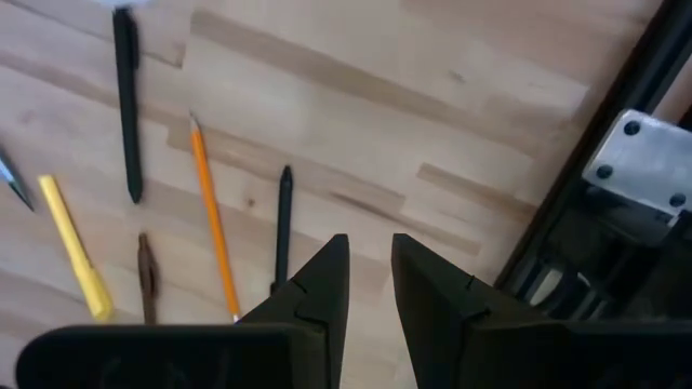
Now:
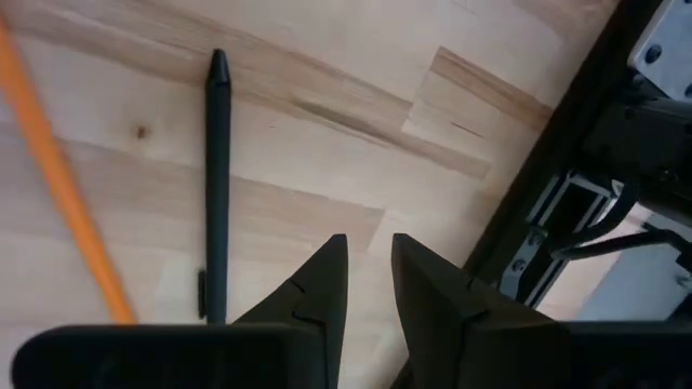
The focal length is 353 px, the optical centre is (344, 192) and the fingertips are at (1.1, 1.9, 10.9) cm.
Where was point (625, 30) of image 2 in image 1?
[583, 153]
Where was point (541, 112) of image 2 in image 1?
[523, 208]
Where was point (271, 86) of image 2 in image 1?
[318, 185]
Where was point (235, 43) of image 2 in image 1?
[297, 163]
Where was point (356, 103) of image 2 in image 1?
[369, 195]
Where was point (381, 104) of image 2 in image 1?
[385, 196]
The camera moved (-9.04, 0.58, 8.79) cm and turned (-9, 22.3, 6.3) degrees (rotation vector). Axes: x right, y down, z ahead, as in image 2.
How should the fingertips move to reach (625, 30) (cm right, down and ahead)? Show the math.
Match in image 1: (583, 153)
Lens distortion: small
Without the rotation = (583, 153) rotated by (9, -22.3, -6.3) degrees = (415, 89)
Disparity in x = 415 - 625 = -210 px
Pixels from centre = 415 - 344 = 71 px
Depth = (focal length * move right - pixels from centre * move ahead) / disparity = (353 * (-9.04) - 71 * 8.79) / (-210) = (-3191.12 - 624.09) / (-210) = -3815.21 / (-210) = 18.2 cm
Right of the camera: about 14.7 cm
Down from the camera: about -8.4 cm
From the fingertips = (right, down, depth) - fingertips = (14.7, -8.4, 18.2) - (1.1, 1.9, 10.9) = (13.6, -10.3, 7.3) cm
Between the fingers? no
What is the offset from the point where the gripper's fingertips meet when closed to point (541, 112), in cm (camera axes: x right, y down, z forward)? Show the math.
Match in image 1: (523, 208)
Lens distortion: small
Without the rotation = (523, 208) rotated by (9, -22.3, -6.3) degrees = (371, 142)
Disparity in x = 371 - 541 = -170 px
Pixels from centre = 371 - 344 = 27 px
Depth = (focal length * move right - pixels from centre * move ahead) / disparity = (353 * (-9.04) - 27 * 8.79) / (-170) = (-3191.12 - 237.33) / (-170) = -3428.45 / (-170) = 20.2 cm
Right of the camera = (x - centre x) * depth / focal length = (541 - 344) * 20.2 / 353 = 11.3 cm
Down from the camera = (y - centre y) * depth / focal length = (112 - 192) * 20.2 / 353 = -4.6 cm
From the fingertips = (right, down, depth) - fingertips = (11.3, -4.6, 20.2) - (1.1, 1.9, 10.9) = (10.2, -6.5, 9.3) cm
Between the fingers? no
